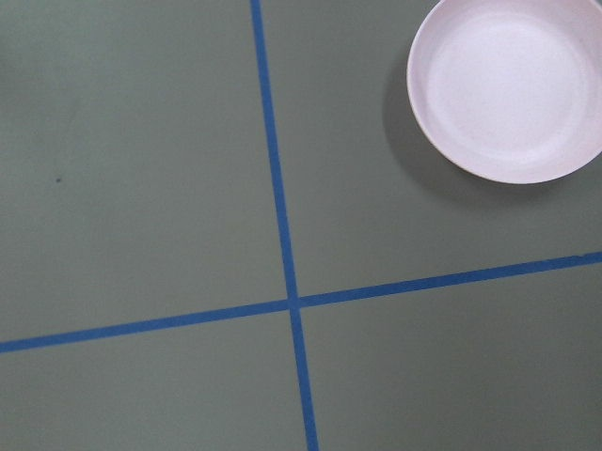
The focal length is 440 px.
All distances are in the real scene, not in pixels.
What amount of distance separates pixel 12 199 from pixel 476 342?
473mm

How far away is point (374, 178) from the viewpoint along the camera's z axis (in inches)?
16.57

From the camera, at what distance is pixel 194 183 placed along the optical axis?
1.414ft

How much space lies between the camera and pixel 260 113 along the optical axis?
0.435 m

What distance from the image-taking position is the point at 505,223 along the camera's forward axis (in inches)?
16.12

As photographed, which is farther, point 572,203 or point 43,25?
point 43,25

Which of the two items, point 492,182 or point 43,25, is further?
point 43,25

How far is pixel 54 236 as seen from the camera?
1.423 feet

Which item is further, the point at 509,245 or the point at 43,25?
the point at 43,25

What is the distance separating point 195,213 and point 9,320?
0.692 feet

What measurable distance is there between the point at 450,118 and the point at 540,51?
0.111 metres

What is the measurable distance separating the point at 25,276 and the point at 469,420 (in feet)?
1.459

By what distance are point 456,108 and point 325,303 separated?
225mm

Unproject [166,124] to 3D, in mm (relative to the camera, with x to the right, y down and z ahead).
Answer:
(-136, -104, 439)

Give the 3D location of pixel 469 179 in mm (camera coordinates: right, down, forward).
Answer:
(160, -45, 415)

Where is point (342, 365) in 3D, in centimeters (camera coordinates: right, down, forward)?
(3.9, 12.9, 40.5)

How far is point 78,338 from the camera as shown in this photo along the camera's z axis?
42.2cm

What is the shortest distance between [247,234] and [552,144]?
0.985 ft

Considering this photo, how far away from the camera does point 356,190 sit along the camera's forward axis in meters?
0.421

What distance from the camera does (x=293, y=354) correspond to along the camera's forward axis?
0.409 m

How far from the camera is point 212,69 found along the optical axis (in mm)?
442
